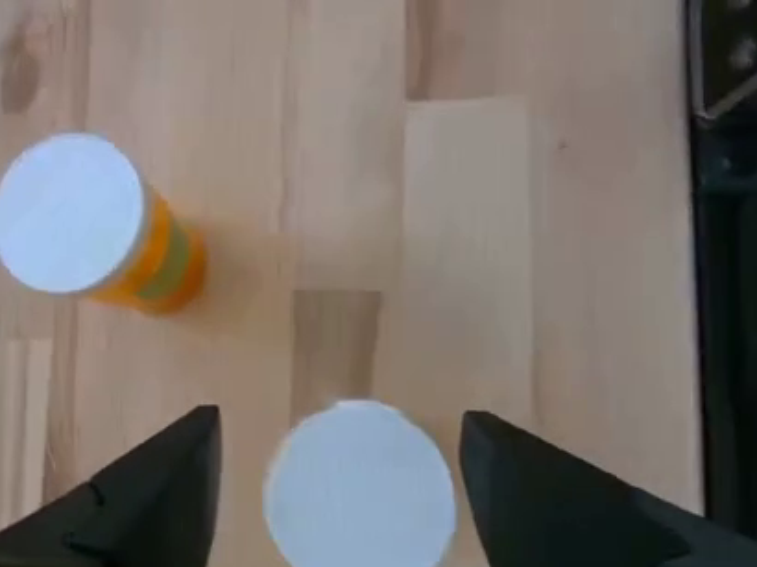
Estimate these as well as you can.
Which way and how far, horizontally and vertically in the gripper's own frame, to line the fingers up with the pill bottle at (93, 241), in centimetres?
Go 6.4 centimetres to the left and 2.5 centimetres up.
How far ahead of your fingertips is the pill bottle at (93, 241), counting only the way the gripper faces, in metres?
It's 0.062 metres.
